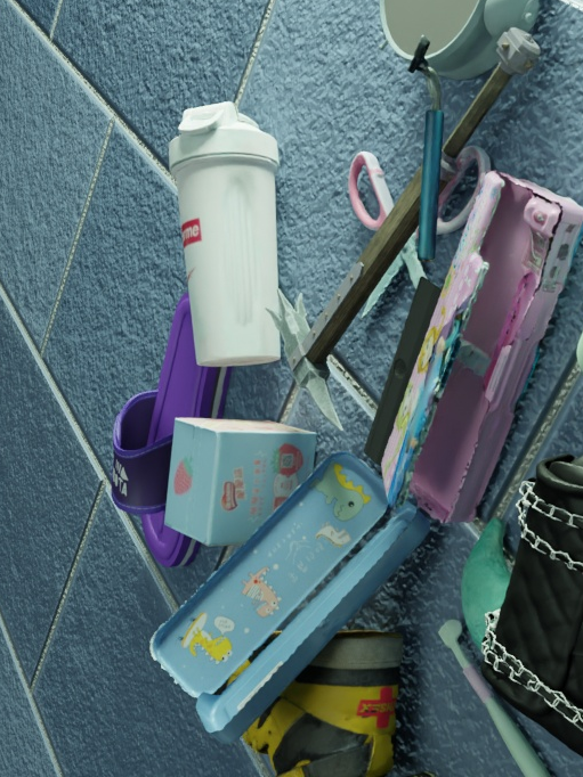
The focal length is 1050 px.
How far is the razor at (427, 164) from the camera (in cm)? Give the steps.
Edges: (423, 37), (433, 259)
Real size parallel to the image plane ~ 14.7 cm
Size in the image = sqrt((433 - 423)**2 + (259 - 37)**2) = 222 px
Depth = focal length * real size / size in the image = 1050 * 14.7 / 222 = 69.5 cm
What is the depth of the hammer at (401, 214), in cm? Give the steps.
Edges: (528, 34), (312, 364)
Real size parallel to the image plane ~ 28.1 cm
Size in the image = sqrt((528 - 312)**2 + (364 - 34)**2) = 394 px
Depth = focal length * real size / size in the image = 1050 * 28.1 / 394 = 74.9 cm
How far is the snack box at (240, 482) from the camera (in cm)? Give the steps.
Edges: (169, 468), (313, 468)
Real size parallel to the image plane ~ 11.9 cm
Size in the image = 313 - 169 = 144 px
Depth = focal length * real size / size in the image = 1050 * 11.9 / 144 = 86.8 cm
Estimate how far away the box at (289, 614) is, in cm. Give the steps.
Edges: (410, 503), (199, 719)
Real size parallel to the image plane ~ 21.7 cm
Size in the image = sqrt((410 - 199)**2 + (719 - 503)**2) = 302 px
Depth = focal length * real size / size in the image = 1050 * 21.7 / 302 = 75.4 cm
